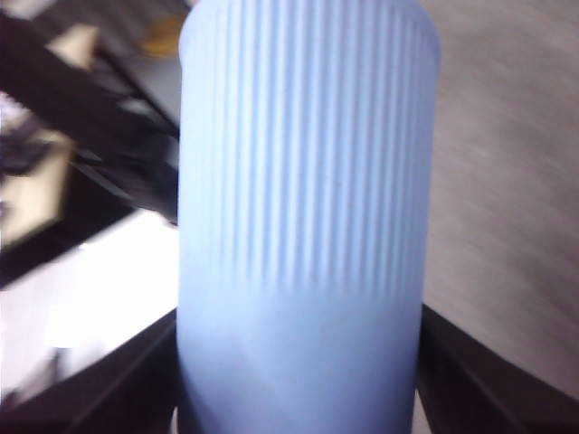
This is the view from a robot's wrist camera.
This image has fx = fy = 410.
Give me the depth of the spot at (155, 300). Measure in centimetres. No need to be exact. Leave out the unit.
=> 50
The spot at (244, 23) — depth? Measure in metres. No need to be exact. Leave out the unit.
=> 0.08
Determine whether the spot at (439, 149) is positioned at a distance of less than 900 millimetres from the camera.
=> yep
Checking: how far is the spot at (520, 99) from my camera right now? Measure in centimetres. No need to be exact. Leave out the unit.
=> 42
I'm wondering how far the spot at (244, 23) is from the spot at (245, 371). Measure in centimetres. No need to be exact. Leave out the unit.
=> 7
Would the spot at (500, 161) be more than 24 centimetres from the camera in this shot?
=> yep
